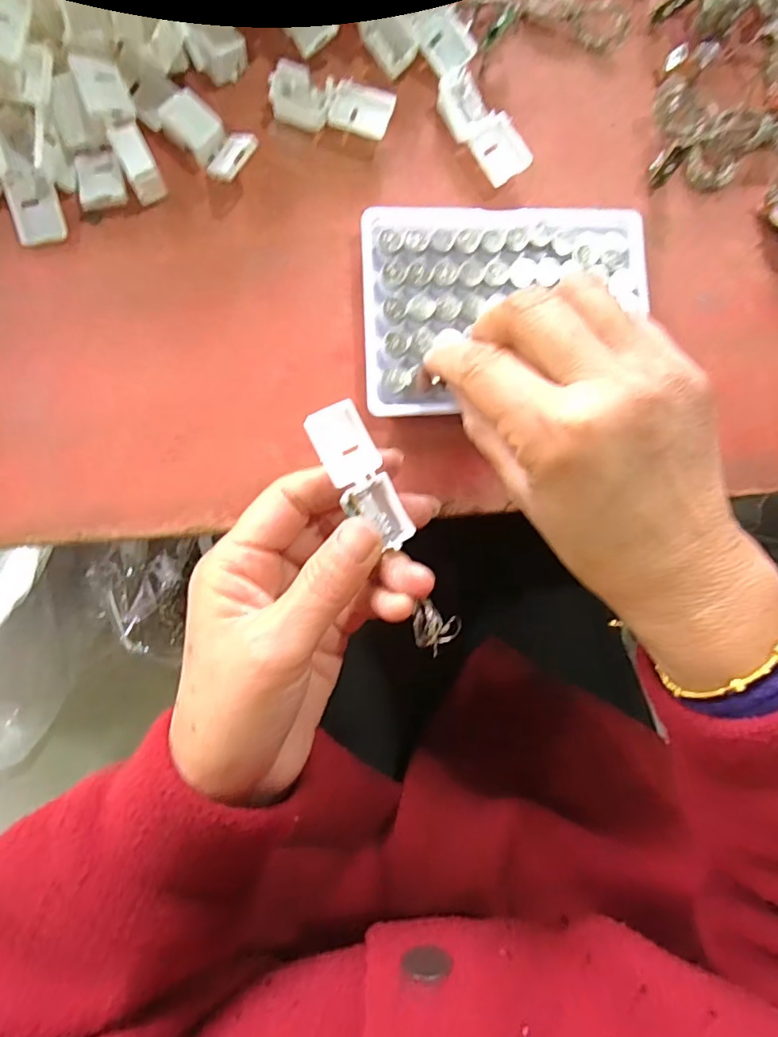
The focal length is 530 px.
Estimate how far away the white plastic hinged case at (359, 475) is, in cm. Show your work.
Edges: (326, 406), (395, 551)
Real span ≈ 5.9 cm
Span in the image = √((395 − 326)² + (551 − 406)²) = 161 px
Distance = focal length × real span / span in the image = 530 × 5.9 / 161 = 19.4 cm
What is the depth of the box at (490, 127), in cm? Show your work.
Edges: (440, 77), (520, 174)
Real span ≈ 5.9 cm
Span in the image = √((520 − 440)² + (174 − 77)²) = 126 px
Distance = focal length × real span / span in the image = 530 × 5.9 / 126 = 24.8 cm
